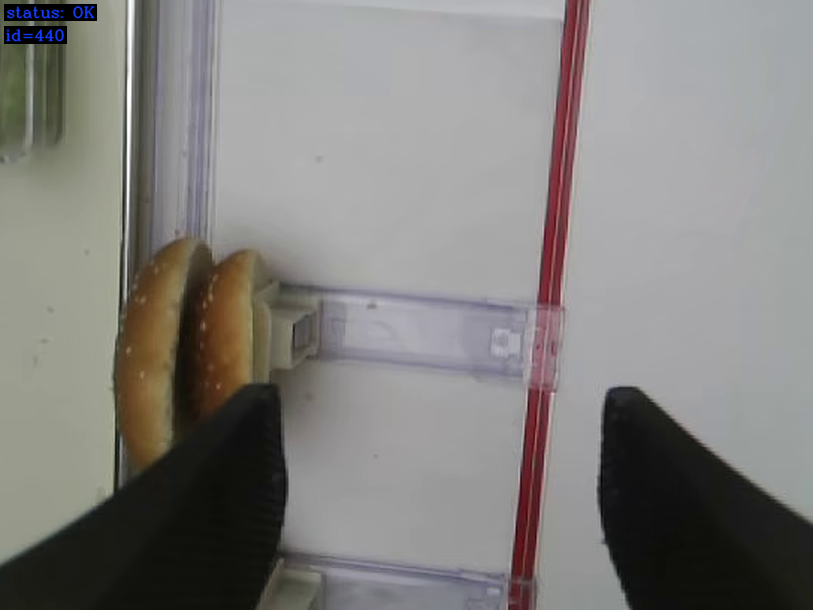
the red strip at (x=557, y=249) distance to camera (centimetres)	32.6
